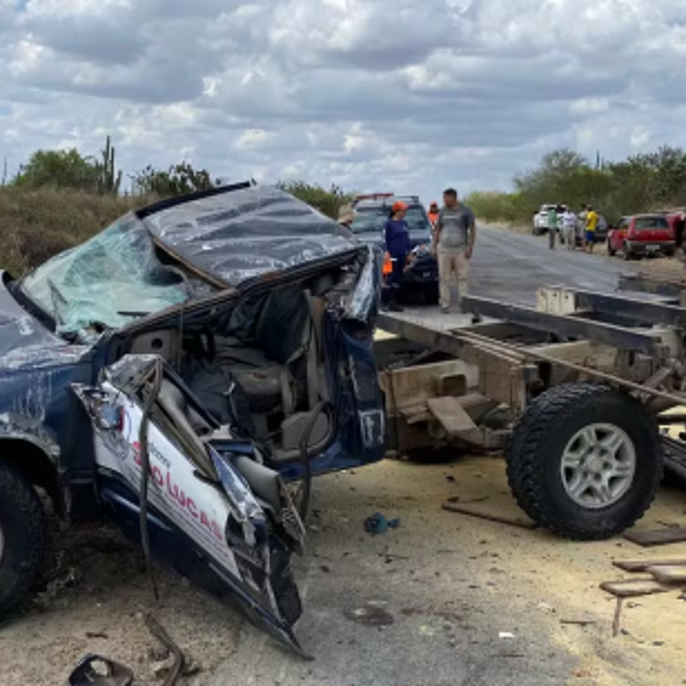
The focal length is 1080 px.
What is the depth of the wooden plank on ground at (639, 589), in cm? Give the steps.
Edges: (602, 590), (666, 585)
Real span ≈ 31.8 cm
Span in the image = √((666 − 602)² + (590 − 585)²) = 64 px
Depth = focal length × real span ÷ span in the image = 1080 × 31.8 ÷ 64 = 536.6 cm
